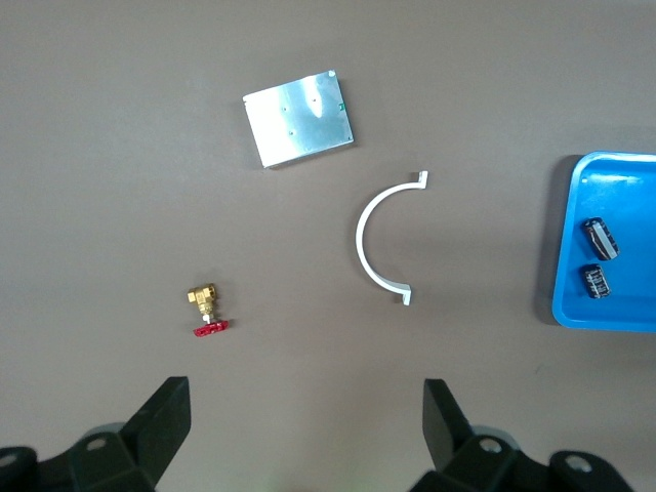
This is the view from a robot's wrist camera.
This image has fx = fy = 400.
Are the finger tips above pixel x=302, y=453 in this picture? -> yes
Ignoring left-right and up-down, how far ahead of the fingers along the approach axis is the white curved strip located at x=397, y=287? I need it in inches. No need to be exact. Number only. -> 17
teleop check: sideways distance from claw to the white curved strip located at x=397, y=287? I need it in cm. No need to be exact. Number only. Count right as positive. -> +11
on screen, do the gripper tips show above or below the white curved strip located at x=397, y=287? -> below
